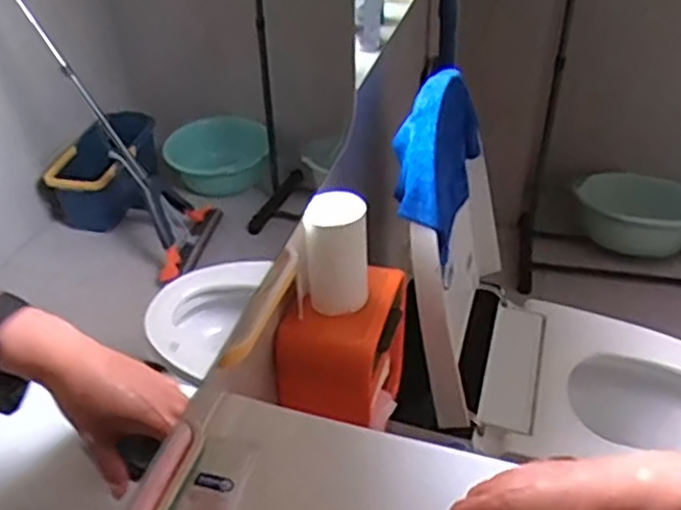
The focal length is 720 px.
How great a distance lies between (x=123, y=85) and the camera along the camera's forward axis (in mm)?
2543

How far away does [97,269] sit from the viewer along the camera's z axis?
2343mm

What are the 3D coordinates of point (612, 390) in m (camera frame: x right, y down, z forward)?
(0.506, 0.253, 1.344)

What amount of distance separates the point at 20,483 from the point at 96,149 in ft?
5.741

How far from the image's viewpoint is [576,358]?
4.370 feet

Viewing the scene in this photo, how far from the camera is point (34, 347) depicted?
1.787ft

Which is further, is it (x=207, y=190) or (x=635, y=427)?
(x=207, y=190)

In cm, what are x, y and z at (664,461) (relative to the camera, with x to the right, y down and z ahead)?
(20.2, 12.8, 44.9)

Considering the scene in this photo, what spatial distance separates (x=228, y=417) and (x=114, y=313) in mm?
1849

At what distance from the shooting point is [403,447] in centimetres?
65.2

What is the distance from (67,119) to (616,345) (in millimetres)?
1659

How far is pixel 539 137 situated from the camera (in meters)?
2.056

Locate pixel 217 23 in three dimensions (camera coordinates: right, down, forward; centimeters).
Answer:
(-38.0, -71.3, 222.4)

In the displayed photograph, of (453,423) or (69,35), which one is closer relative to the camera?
(453,423)

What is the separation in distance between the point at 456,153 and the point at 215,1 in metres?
1.362

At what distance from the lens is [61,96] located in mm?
2136

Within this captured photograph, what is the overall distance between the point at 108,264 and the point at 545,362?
1540mm

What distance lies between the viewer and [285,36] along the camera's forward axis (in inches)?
83.69

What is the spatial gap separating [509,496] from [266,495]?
8.40 inches

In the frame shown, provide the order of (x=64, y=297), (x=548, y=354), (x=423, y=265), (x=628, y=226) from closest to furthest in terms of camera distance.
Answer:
(x=423, y=265) → (x=548, y=354) → (x=628, y=226) → (x=64, y=297)

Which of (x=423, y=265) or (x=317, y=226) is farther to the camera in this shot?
(x=423, y=265)

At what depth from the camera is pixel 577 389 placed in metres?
1.370

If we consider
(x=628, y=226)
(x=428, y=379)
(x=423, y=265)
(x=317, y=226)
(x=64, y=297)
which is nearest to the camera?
(x=317, y=226)
